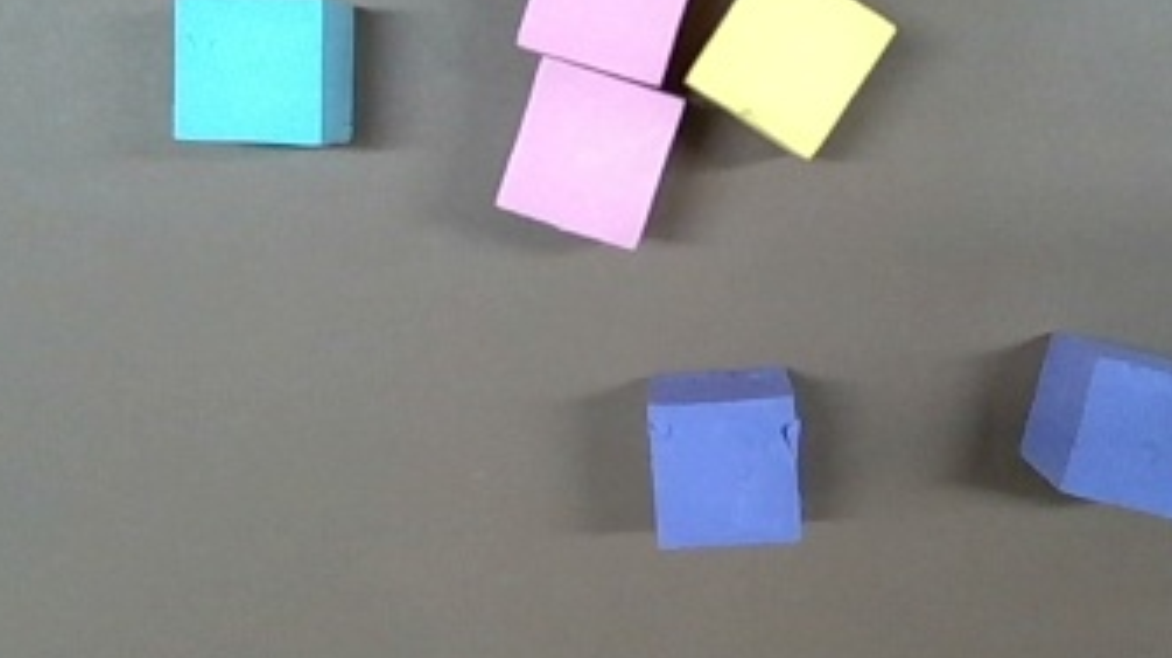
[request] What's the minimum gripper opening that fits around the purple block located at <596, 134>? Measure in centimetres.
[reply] Around 5.9 centimetres
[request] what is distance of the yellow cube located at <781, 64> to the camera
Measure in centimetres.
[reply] Around 53.8 centimetres
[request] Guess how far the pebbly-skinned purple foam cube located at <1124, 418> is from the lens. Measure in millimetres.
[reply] Around 559 millimetres
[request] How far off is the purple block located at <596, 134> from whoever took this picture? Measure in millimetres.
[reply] Around 542 millimetres
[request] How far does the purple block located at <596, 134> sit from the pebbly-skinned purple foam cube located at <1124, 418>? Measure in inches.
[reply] Around 9.7 inches
